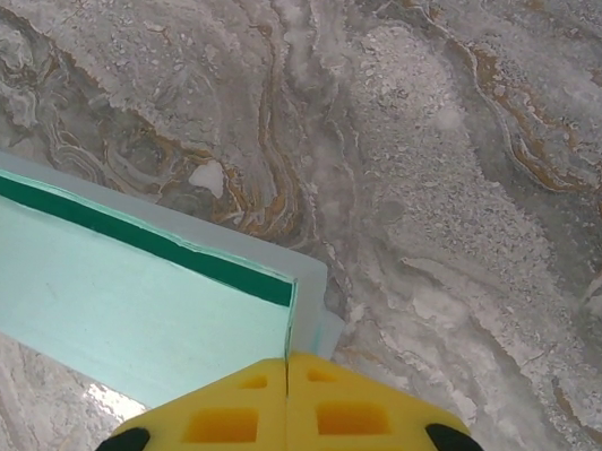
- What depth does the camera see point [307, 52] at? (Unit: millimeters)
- It's about 242 millimeters away.
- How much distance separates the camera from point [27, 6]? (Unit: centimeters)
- Looks like 28.0 centimeters.
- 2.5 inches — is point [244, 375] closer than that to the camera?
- no
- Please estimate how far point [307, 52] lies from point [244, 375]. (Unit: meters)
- My estimate is 0.202 meters.
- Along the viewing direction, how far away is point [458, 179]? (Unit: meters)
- It's 0.217 meters away.
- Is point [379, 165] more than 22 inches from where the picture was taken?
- no
